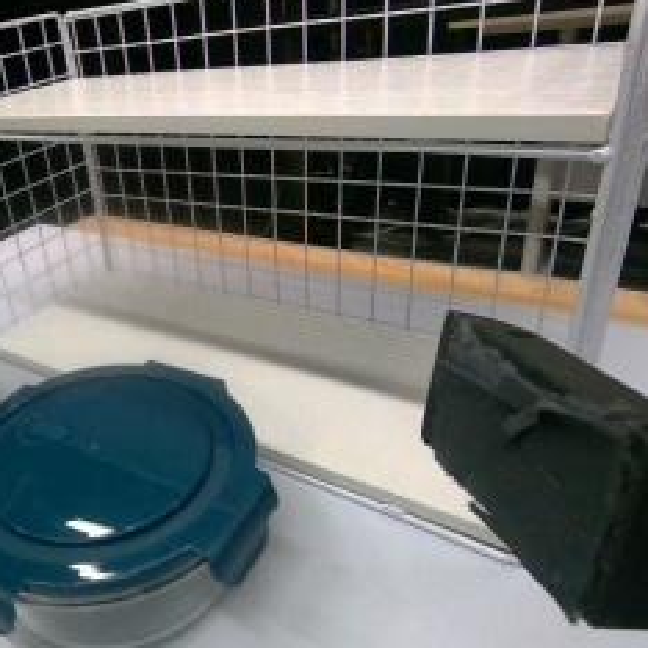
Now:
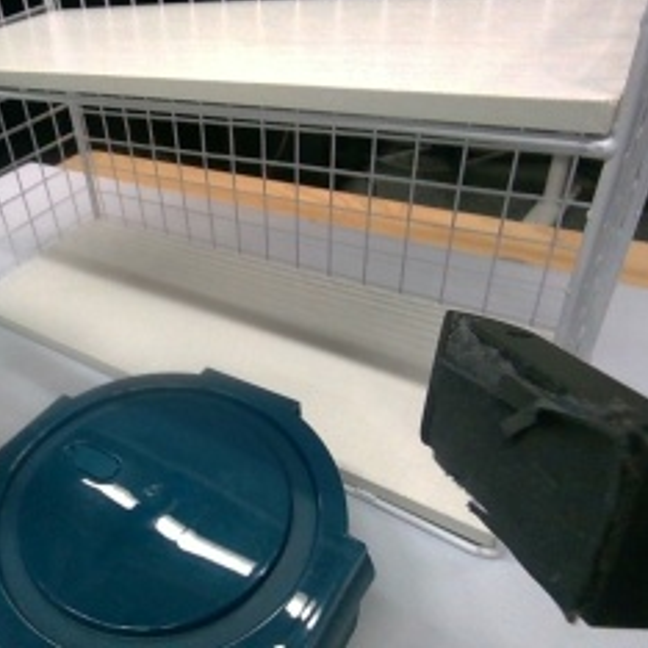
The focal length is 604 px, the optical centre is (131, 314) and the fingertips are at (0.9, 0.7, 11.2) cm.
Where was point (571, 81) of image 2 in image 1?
[562, 104]
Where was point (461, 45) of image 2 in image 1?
[455, 87]
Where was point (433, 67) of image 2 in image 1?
[431, 102]
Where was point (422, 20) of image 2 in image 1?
[418, 73]
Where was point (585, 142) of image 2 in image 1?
[584, 151]
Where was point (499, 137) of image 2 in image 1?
[499, 150]
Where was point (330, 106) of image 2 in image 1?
[337, 131]
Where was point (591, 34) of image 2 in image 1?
[573, 76]
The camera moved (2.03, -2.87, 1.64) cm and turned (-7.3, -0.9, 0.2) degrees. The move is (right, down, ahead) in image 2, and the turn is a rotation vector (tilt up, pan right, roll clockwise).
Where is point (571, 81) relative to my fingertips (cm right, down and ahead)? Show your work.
Match in image 1: (562, 104)
Lens distortion: small
With the camera's turn undone = (562, 104) rotated by (7.3, 0.9, -0.2) degrees = (600, 8)
Parallax in y = 8 - 81 = -73 px
Pixels from centre = 8 - 314 = -306 px
Depth = (focal length * move down - pixels from centre * move ahead) / parallax = (604 * (-2.87) - (-306) * 1.64) / (-73) = (-1733.48 - (-501.84)) / (-73) = -1231.64 / (-73) = 16.9 cm
Right of the camera: about 12.5 cm
Down from the camera: about -6.6 cm
Offset = (right, down, depth) - fingertips = (12.5, -6.6, 16.9) - (0.9, 0.7, 11.2) = (11.6, -7.3, 5.7) cm
Is that point where the fingertips would close? no
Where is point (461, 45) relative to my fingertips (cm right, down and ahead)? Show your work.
Match in image 1: (455, 87)
Lens distortion: small
With the camera's turn undone = (455, 87) rotated by (7.3, 0.9, -0.2) degrees = (486, -10)
Parallax in y = -10 - 45 = -55 px
Pixels from centre = -10 - 314 = -324 px
Depth = (focal length * move down - pixels from centre * move ahead) / parallax = (604 * (-2.87) - (-324) * 1.64) / (-55) = (-1733.48 - (-531.36)) / (-55) = -1202.12 / (-55) = 21.9 cm
Right of the camera = (x - centre x) * depth / focal length = (461 - 131) * 21.9 / 604 = 12.0 cm
Down from the camera = (y - centre y) * depth / focal length = (45 - 314) * 21.9 / 604 = -9.8 cm
Offset = (right, down, depth) - fingertips = (12.0, -9.8, 21.9) - (0.9, 0.7, 11.2) = (11.1, -10.5, 10.7) cm
Is that point where the fingertips would close? no
